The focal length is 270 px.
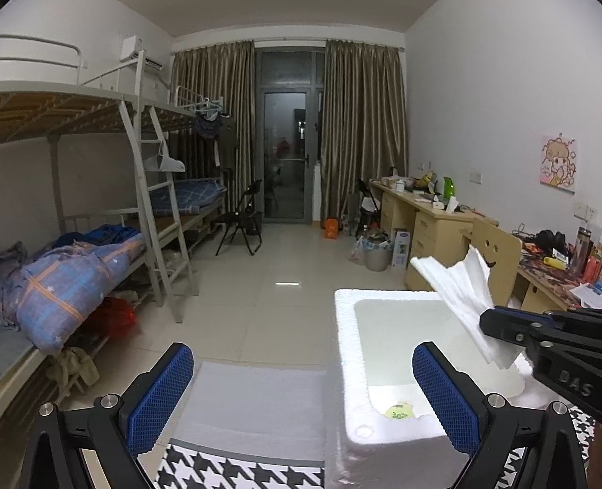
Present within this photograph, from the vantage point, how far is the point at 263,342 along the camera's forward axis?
1499 mm

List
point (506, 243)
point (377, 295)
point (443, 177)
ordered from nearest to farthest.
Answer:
point (377, 295) < point (506, 243) < point (443, 177)

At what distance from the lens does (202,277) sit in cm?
226.2

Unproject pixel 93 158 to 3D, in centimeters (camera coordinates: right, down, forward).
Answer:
(-201.2, -89.5, 190.4)

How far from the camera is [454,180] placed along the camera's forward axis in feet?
7.236

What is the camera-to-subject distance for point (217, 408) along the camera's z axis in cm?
28.8

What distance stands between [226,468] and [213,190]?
3.248 m

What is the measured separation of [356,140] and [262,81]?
1581 mm

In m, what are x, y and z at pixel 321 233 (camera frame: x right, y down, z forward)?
(0.267, -0.143, 3.505)

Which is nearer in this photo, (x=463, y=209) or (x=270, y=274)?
(x=463, y=209)

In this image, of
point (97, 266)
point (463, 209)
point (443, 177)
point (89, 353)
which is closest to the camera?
point (97, 266)

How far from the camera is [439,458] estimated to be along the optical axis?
12.4 cm

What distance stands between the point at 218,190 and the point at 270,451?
10.723 ft

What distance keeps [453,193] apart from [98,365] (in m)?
3.130

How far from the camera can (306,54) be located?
10.226 ft

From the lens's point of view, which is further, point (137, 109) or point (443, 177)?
point (443, 177)

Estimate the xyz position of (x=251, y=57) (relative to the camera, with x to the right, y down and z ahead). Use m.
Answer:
(-0.672, -2.611, 2.970)

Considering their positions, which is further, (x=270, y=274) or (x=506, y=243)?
(x=270, y=274)

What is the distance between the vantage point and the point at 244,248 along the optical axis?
2.944 m

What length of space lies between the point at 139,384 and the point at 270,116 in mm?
3878

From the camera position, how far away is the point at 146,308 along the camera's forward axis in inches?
67.90

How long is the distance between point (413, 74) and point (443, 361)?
3.907m

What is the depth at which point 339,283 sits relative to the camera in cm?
223.0
